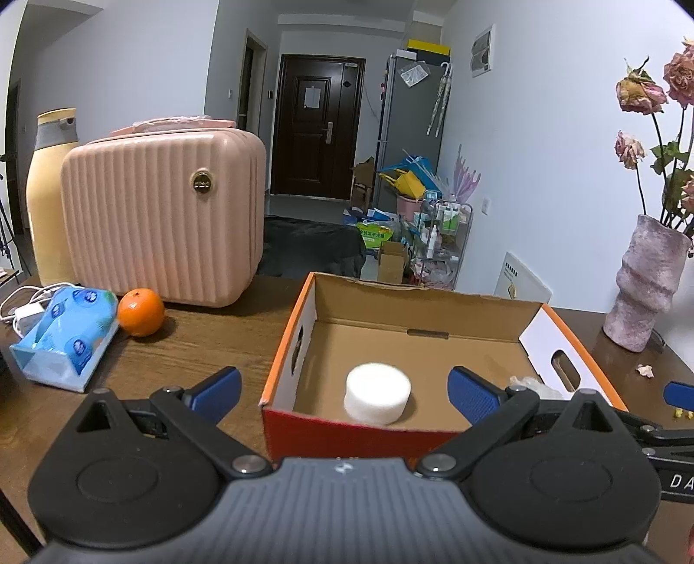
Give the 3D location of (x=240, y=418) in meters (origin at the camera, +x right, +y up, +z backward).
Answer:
(-0.097, -0.119, -0.272)

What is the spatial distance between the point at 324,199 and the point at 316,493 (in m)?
4.804

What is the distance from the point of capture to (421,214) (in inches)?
86.20

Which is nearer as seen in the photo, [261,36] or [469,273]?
[469,273]

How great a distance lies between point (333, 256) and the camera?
121.5 centimetres

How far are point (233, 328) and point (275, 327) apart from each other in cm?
5.4

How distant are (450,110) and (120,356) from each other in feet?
9.405

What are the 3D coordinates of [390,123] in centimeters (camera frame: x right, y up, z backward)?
(40.1, 147.1, -258.6)

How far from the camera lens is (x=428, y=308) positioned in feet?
1.361

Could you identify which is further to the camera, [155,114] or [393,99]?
[393,99]

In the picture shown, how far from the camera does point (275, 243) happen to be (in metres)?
1.233

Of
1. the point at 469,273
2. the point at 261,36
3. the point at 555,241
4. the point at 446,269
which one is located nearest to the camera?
the point at 555,241

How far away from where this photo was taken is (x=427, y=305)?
1.356 feet

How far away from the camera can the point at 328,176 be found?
457.2 centimetres

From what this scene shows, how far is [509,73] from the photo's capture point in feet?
4.279

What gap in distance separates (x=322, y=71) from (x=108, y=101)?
9.616 feet

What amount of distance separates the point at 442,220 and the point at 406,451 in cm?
178.2

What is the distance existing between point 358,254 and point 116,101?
2721mm

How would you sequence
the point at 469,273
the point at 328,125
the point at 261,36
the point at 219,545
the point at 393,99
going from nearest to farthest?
the point at 219,545 → the point at 469,273 → the point at 393,99 → the point at 261,36 → the point at 328,125

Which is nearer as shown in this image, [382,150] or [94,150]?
[94,150]

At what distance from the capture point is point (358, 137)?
14.074 feet

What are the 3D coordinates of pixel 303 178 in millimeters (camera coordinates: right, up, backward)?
(-612, 1648, -4588)

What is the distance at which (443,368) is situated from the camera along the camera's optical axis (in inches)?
14.54
